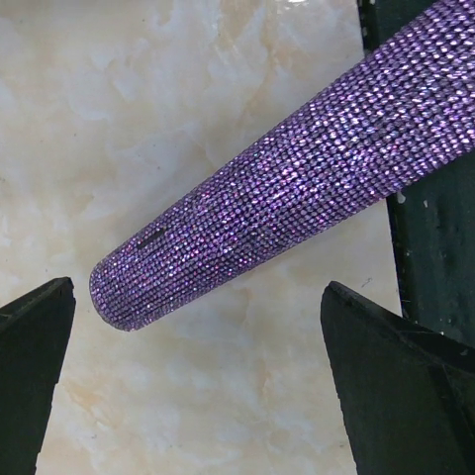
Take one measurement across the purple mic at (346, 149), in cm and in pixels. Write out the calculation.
Real size ≈ 3.7 cm
Endpoints: (316, 96), (376, 200)
Apparent size = √((376 - 316)² + (200 - 96)²) = 120 px
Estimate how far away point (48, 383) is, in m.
0.13
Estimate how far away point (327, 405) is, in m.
0.20
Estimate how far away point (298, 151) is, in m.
0.13
